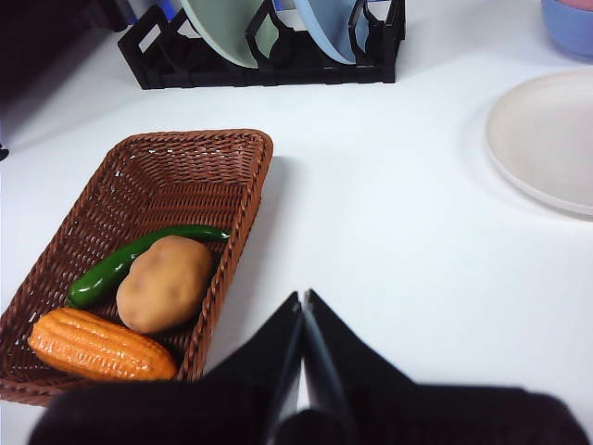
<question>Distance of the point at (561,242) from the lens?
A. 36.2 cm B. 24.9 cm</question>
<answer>A</answer>
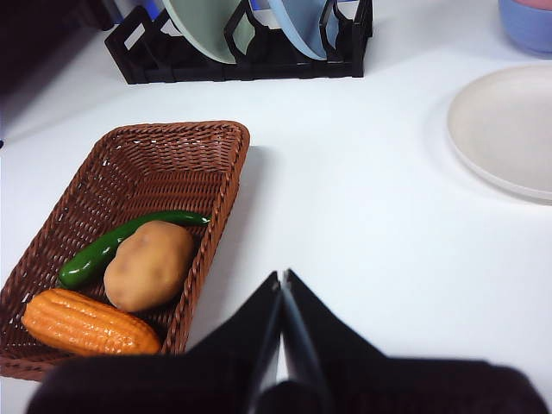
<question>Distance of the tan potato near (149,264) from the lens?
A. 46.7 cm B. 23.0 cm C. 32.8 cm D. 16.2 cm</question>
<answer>C</answer>
